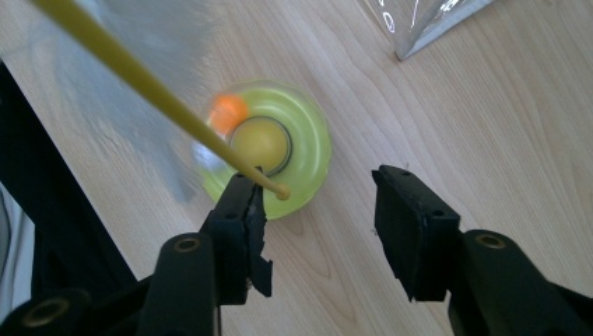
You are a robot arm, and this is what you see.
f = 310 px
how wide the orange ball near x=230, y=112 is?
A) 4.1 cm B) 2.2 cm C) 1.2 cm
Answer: B)
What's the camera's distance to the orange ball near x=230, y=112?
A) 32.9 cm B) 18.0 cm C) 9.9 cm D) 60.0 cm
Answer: B)
